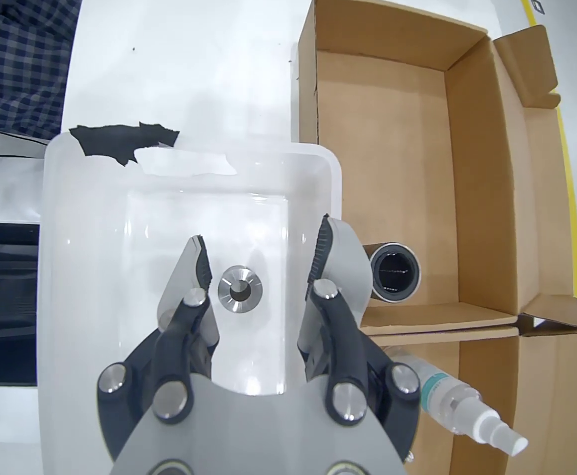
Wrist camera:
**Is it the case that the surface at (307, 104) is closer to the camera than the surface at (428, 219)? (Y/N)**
Y

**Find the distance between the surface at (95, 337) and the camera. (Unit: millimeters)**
approximately 211 millimeters

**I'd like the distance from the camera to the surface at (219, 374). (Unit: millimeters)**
approximately 239 millimeters

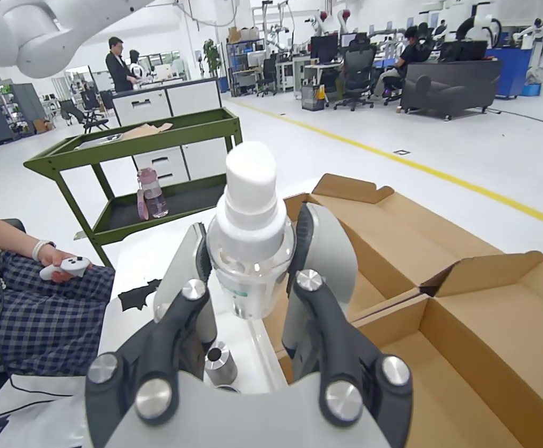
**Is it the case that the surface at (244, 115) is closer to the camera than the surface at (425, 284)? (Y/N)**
N

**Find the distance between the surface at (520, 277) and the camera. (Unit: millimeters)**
approximately 388 millimeters

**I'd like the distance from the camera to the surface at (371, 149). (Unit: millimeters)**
approximately 2557 millimeters

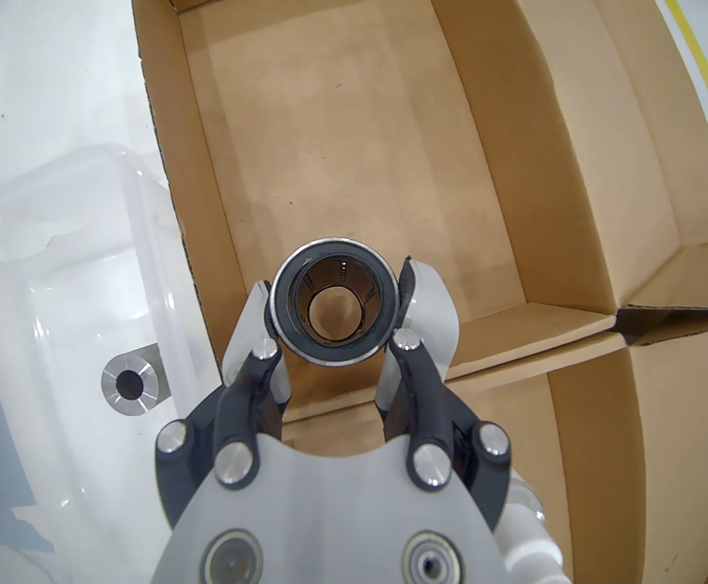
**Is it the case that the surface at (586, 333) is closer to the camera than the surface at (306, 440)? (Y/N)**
Y

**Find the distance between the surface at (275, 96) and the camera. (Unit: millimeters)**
approximately 197 millimeters

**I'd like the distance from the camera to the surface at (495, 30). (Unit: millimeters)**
approximately 151 millimeters

